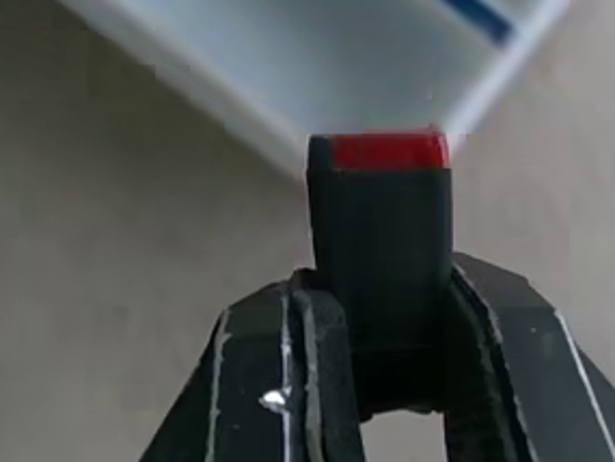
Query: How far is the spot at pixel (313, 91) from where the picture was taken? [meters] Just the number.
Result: 0.142
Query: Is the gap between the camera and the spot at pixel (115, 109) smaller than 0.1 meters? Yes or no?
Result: No.
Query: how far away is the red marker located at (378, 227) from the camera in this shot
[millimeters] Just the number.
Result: 88
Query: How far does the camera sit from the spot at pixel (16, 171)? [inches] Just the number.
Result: 5.7
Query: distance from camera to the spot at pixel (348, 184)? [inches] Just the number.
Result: 3.4
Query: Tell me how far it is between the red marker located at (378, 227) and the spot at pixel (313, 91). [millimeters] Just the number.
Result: 59
